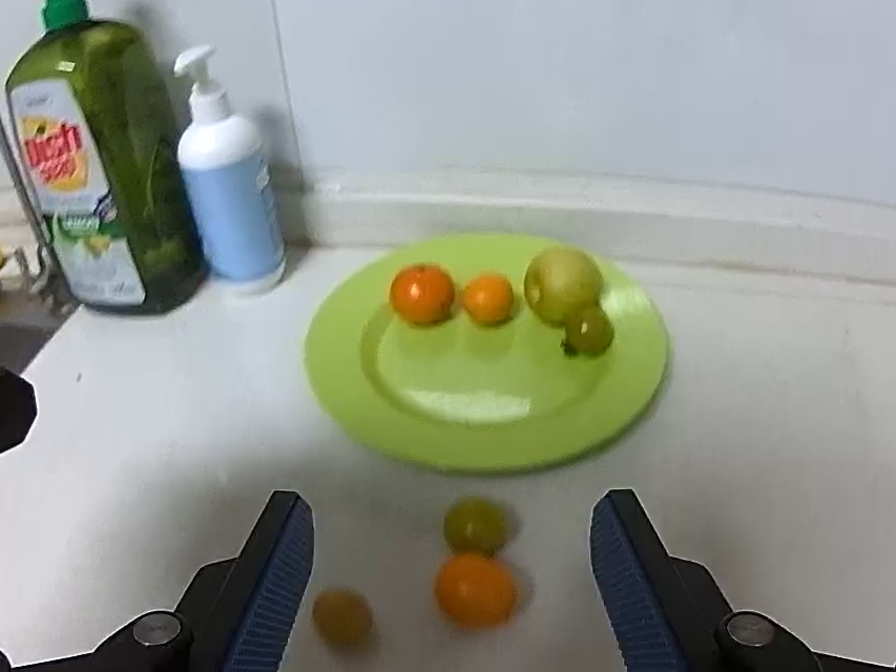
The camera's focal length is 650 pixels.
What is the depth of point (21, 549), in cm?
29.7
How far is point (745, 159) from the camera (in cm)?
43.0
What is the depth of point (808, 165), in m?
0.420
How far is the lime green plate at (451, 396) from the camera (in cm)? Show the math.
True size ~ 21.9 cm
Edge pixels: (305, 352), (667, 352)
Size in pixels = 667 - 305 = 362 px
Depth = focal length * true size / size in pixels = 650 * 21.9 / 362 = 39.3 cm
